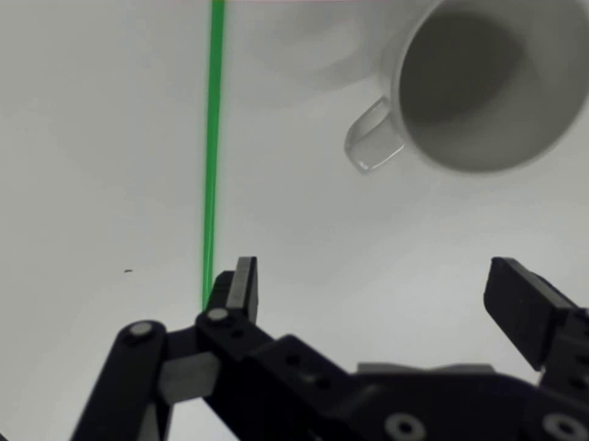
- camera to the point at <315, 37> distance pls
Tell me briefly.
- The distance between the lens and the point at <315, 37> is 27.0 cm.
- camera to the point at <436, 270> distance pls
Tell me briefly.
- The distance between the lens and the point at <436, 270> is 34.1 cm.
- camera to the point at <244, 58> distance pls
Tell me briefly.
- The distance between the lens and the point at <244, 58> is 27.7 cm.
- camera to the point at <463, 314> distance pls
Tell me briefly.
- The distance between the lens and the point at <463, 314> is 35.8 cm.
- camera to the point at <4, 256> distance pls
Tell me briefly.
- The distance between the lens and the point at <4, 256> is 34.9 cm.
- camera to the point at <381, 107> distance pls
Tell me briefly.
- The distance between the lens and the point at <381, 107> is 25.9 cm.
